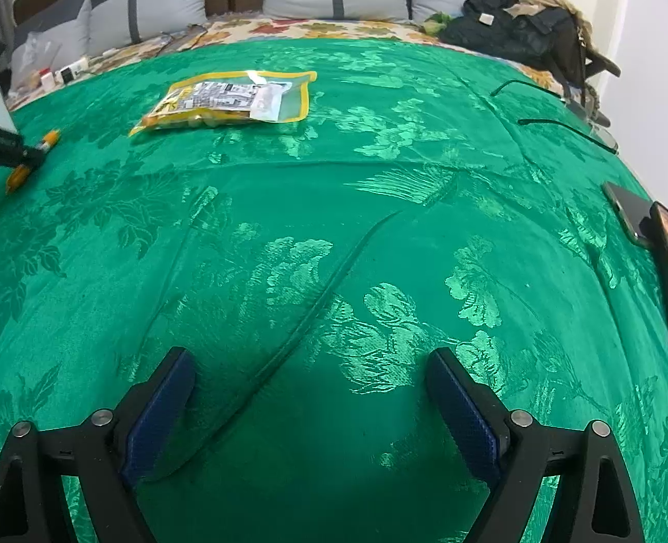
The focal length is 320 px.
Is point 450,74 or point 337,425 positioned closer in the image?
point 337,425

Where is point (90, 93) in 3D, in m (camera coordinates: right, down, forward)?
(-0.361, -0.271, 0.316)

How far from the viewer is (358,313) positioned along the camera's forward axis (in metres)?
0.13

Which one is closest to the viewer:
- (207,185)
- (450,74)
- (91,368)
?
(91,368)

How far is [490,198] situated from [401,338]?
0.382 feet

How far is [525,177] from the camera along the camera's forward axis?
0.656 ft

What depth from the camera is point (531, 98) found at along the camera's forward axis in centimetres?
33.3

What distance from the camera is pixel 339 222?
161mm

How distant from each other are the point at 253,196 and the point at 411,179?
9.5 cm

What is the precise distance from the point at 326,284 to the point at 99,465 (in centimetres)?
11.1

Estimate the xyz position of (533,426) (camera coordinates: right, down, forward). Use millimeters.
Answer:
(55, 42, 67)

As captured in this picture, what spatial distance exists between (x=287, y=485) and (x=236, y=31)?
1105 mm

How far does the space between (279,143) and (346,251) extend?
0.340ft

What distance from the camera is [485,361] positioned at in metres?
0.12

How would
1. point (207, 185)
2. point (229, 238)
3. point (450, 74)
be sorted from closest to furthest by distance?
point (229, 238)
point (207, 185)
point (450, 74)

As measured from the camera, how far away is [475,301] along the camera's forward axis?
13.6 centimetres

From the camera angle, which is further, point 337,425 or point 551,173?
point 551,173

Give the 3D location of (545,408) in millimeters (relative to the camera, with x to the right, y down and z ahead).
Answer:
(93, 59, 106)

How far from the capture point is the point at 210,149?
0.20 metres

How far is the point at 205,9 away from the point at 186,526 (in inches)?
57.73

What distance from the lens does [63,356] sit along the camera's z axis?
10.6 centimetres

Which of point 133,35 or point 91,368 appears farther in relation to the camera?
point 133,35

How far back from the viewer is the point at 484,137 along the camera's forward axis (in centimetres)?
23.0
